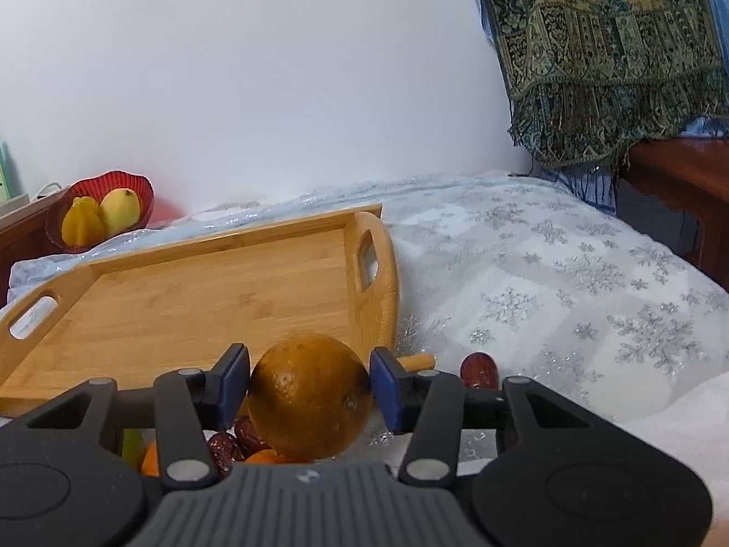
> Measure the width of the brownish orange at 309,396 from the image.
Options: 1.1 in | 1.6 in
1.6 in
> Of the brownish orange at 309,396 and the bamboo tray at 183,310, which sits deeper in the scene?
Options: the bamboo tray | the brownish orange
the bamboo tray
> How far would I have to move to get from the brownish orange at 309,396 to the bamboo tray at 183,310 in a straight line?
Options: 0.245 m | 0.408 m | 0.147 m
0.245 m
